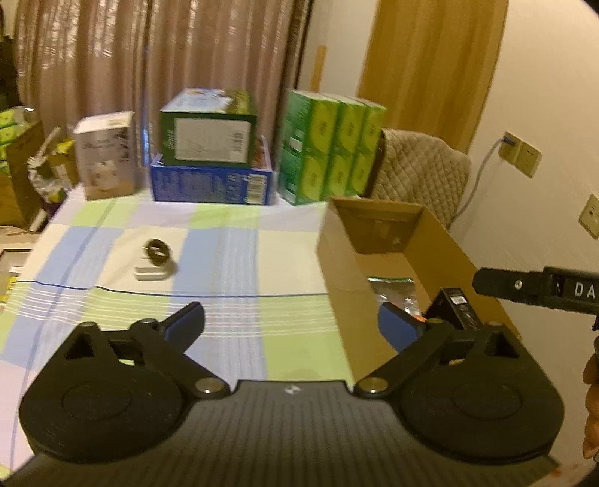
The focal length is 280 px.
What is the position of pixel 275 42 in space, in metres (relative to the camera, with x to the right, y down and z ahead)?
(-0.086, -0.993, 1.175)

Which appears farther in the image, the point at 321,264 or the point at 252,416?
the point at 321,264

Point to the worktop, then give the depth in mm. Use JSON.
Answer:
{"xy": [225, 262], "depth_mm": 491}

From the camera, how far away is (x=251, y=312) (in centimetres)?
41.9

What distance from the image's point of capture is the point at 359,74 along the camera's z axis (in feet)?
2.223

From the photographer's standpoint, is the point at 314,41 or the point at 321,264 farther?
the point at 314,41

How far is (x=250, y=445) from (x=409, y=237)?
0.585 meters

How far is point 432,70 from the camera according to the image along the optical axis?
66.1 centimetres

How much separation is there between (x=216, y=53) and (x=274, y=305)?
1.395 metres

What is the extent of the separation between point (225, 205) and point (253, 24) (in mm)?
1135

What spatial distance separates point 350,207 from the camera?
49.4 cm

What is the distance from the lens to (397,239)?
1.847 feet

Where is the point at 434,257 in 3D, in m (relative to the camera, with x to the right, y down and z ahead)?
(0.274, 0.038, 0.489)

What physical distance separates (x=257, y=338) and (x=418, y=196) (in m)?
0.740

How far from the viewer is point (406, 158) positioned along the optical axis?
788mm

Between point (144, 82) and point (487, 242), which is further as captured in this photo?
point (144, 82)

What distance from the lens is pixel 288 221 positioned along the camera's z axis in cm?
62.2

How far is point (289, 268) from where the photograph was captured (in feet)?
1.672
